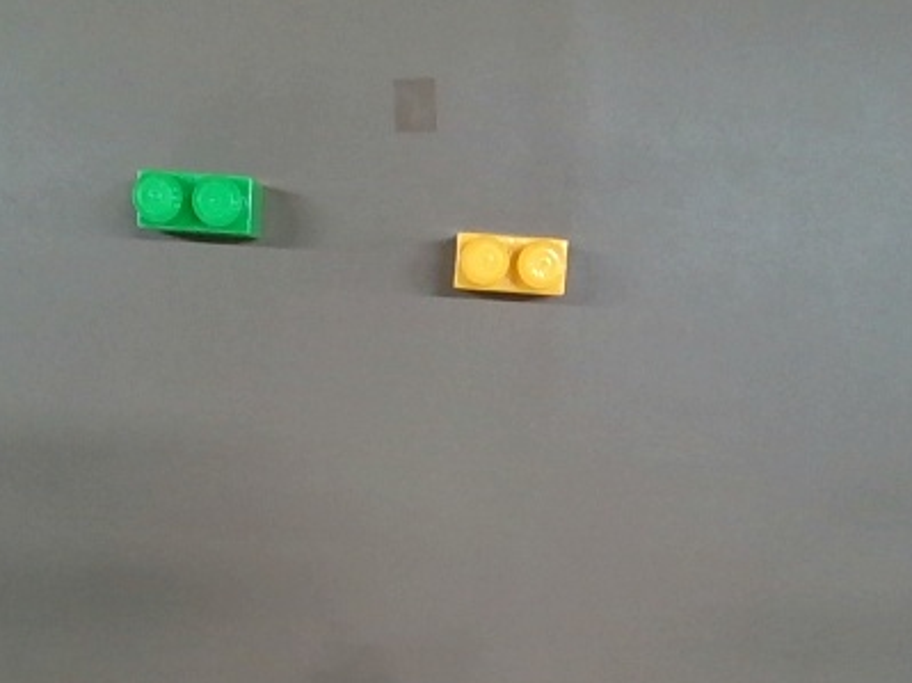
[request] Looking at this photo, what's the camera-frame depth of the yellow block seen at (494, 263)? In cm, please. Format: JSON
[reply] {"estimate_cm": 49.1}
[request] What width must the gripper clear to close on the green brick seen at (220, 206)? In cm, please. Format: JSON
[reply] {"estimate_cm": 3.1}
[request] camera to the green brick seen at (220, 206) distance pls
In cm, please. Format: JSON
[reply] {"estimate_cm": 47.7}
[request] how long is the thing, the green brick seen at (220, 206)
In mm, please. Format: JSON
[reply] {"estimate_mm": 68}
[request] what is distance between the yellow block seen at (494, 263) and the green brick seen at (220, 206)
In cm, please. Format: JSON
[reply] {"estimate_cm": 15.2}
